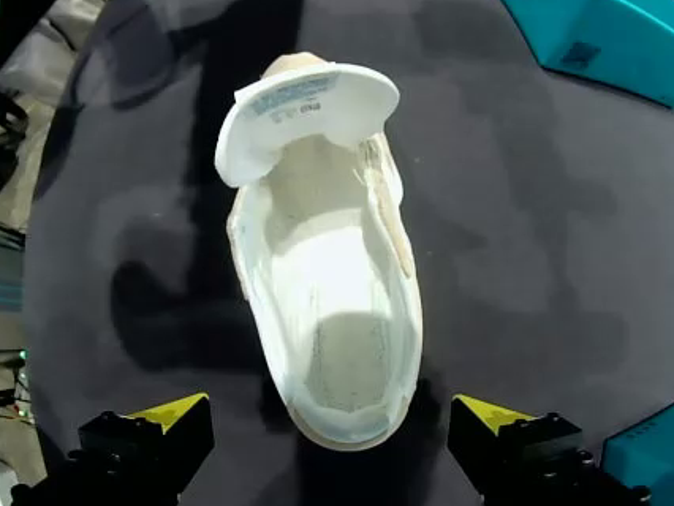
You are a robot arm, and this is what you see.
Q1. What's the depth to the spot at pixel column 236, row 84?
Options: 18.5 cm | 30.0 cm
A1. 30.0 cm

Q2. From this vantage point, how far off is the spot at pixel column 222, row 60?
Options: 47.3 cm | 30.9 cm
A2. 30.9 cm

Q3. What depth would a depth sensor at the camera report for the spot at pixel column 228, row 290?
Options: 25.8 cm | 85.5 cm | 38.5 cm | 57.4 cm
A3. 25.8 cm

Q4. How far into the scene is the spot at pixel column 152, row 244, counting from the camera?
Options: 27.0 cm | 17.5 cm | 41.7 cm | 11.4 cm
A4. 27.0 cm

Q5. Checking: how far is the spot at pixel column 141, row 151 from my camera right now?
Options: 8.9 cm | 4.9 cm | 16.1 cm | 29.2 cm
A5. 29.2 cm

